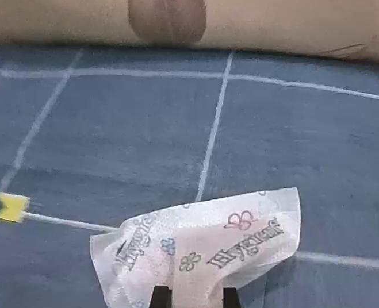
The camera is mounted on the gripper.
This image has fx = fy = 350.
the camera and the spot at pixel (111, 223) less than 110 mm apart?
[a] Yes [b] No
b

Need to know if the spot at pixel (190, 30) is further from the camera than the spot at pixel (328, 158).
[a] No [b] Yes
b

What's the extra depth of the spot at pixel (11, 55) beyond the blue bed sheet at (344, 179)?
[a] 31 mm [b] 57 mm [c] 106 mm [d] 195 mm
c

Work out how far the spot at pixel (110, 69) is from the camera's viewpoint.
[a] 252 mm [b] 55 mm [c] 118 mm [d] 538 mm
a

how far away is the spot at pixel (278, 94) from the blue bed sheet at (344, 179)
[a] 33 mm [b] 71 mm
b

